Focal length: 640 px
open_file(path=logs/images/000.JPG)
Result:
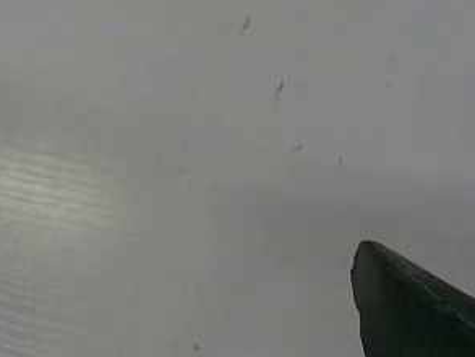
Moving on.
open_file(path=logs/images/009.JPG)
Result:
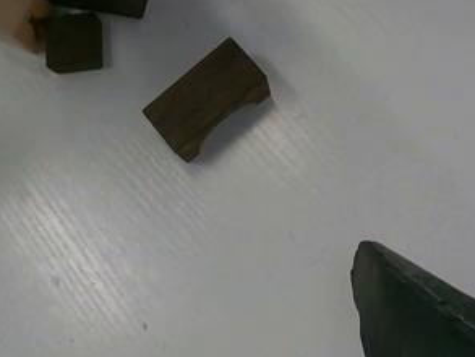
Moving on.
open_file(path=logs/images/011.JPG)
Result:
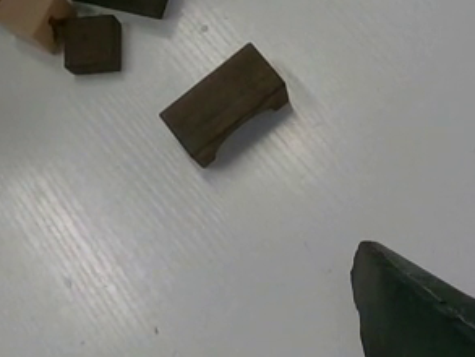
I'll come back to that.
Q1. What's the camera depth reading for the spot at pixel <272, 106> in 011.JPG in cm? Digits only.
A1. 32.8

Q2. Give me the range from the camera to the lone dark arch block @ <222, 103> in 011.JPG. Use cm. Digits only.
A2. 31.8

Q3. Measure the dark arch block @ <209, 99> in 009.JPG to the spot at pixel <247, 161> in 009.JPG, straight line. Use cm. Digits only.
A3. 4.2

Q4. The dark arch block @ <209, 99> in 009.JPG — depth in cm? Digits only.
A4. 31.9

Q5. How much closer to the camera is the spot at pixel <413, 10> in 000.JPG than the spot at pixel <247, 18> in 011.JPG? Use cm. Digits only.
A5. 5.0

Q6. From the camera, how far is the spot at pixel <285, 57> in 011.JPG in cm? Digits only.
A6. 34.8

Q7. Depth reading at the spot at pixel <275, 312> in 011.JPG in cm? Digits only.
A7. 32.6

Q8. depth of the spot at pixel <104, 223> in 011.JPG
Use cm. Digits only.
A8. 34.8

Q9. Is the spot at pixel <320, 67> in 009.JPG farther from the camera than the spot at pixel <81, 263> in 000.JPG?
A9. yes

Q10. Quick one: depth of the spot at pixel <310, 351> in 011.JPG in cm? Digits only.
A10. 32.0

